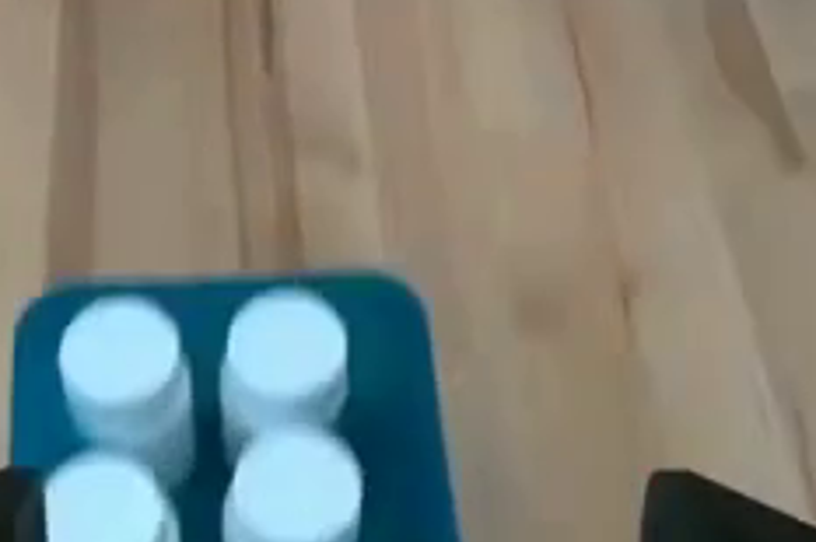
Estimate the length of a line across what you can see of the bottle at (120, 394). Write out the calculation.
Real span ≈ 3.7 cm
Edge pixels: (66, 399), (192, 388)
Span in the image = √((192 − 66)² + (399 − 388)²) = 126 px
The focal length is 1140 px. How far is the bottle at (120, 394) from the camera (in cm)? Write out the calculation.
Distance = focal length × real span / span in the image = 1140 × 3.7 / 126 = 33.5 cm
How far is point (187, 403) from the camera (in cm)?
34.9
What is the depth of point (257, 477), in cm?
31.2
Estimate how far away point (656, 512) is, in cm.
10.4
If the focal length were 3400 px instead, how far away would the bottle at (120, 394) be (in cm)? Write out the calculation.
Distance = focal length × real span / span in the image = 3400 × 3.7 / 126 = 99.8 cm
